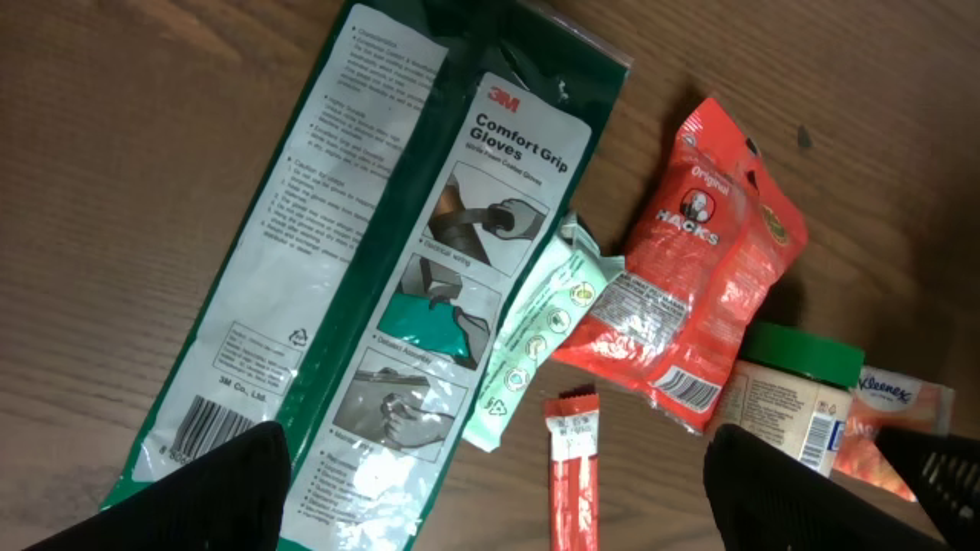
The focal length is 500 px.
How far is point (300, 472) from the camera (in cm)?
22.4
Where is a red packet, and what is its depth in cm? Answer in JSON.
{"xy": [570, 412], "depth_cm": 28.4}
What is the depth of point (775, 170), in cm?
32.1
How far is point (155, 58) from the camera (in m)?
0.218
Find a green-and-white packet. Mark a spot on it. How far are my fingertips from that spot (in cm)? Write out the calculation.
Where the fingertips would meet: at (488, 452), depth ≈ 9.5 cm
Green-and-white packet: at (570, 276), depth ≈ 25.5 cm
Ahead = object depth - fingertip depth = 25.5 - 9.5 = 16.0 cm
Right of the fingertips ≈ 4.0 cm
Down from the fingertips ≈ -3.4 cm
Distance = √(ahead² + right² + down²) = √(16.0² + 4.0² + (-3.4)²) = 16.8 cm
